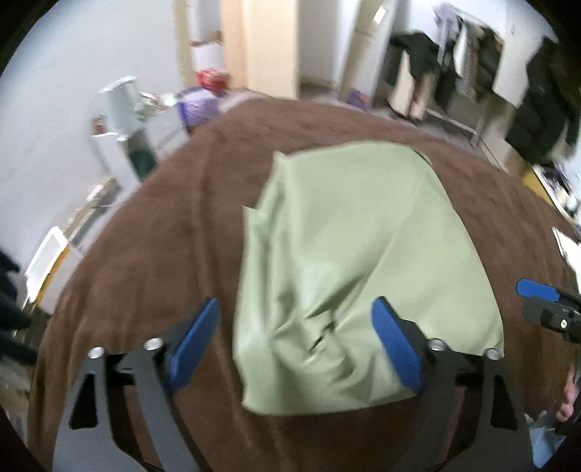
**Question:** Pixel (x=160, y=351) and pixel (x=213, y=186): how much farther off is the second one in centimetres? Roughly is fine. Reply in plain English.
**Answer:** by 25 centimetres

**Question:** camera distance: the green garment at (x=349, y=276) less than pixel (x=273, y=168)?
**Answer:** Yes

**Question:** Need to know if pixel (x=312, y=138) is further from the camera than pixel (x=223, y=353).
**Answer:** Yes

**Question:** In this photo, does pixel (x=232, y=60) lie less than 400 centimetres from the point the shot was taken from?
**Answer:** Yes

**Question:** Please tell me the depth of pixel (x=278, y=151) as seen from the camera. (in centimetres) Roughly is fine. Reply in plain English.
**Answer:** About 37 centimetres.

